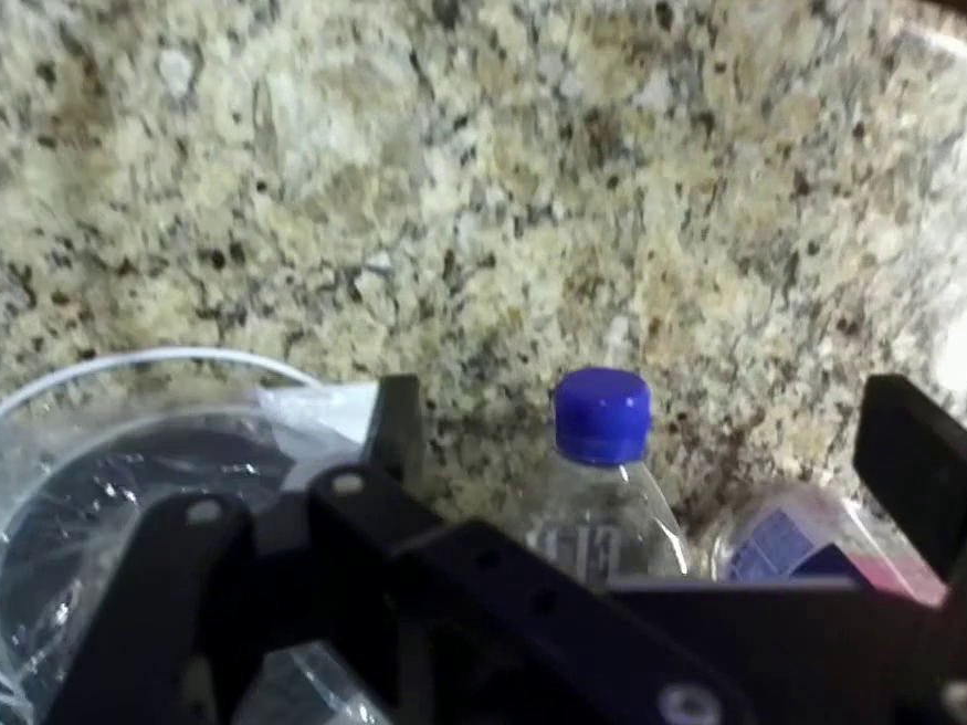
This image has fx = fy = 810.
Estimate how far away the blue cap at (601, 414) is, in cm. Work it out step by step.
Real size ≈ 3.0 cm
Edges: (601, 368), (601, 464)
Apparent size = 464 - 368 = 96 px
Distance = focal length * real size / apparent size = 810 * 3.0 / 96 = 25.3 cm
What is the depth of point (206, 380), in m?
0.270
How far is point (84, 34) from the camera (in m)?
0.230
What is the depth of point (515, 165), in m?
0.261
